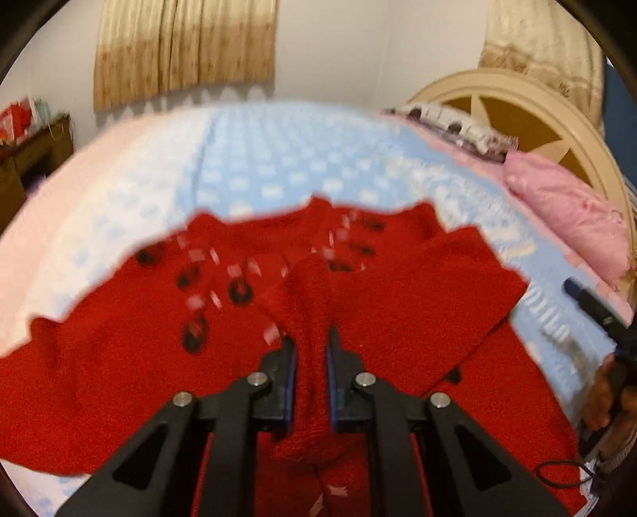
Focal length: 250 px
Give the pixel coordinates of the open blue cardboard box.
Open blue cardboard box not visible.
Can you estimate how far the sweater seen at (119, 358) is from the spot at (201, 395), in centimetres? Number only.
7.7
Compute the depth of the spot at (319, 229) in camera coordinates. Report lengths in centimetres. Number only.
26.0
